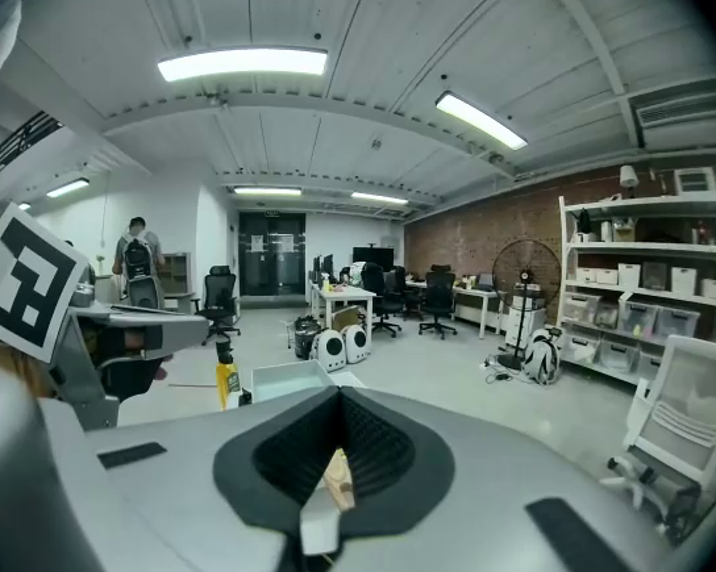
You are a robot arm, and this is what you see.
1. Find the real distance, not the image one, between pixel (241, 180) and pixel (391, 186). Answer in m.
Roughly 2.95 metres in a straight line.
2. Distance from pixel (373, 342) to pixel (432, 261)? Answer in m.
Close to 2.87 metres.
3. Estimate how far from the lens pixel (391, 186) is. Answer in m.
Approximately 3.94 metres.
